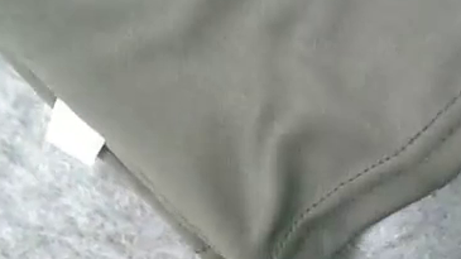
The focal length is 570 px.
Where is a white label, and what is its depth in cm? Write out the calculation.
Pixel: (68, 134)
Edge pixels: (51, 119), (100, 149)
Apparent span = √((100 - 51)² + (149 - 119)²) = 57 px
Physical span ≈ 1.7 cm
Distance from the camera = focal length × physical span / apparent span = 570 × 1.7 / 57 = 17.0 cm
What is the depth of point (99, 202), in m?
0.188
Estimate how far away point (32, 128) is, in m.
0.177
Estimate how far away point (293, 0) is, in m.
0.154
